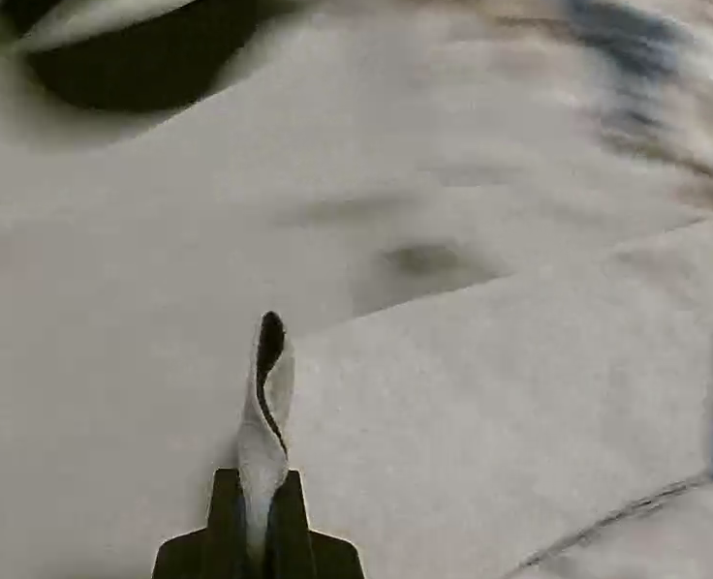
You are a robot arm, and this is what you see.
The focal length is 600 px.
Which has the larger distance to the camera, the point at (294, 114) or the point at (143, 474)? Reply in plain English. Probably the point at (294, 114).
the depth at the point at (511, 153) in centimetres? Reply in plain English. Approximately 20.4 cm.
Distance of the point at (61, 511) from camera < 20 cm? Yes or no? Yes
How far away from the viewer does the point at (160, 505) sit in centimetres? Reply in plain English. It's roughly 14.9 cm from the lens.
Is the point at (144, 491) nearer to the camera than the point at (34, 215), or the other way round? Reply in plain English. The nearer one is the point at (144, 491).
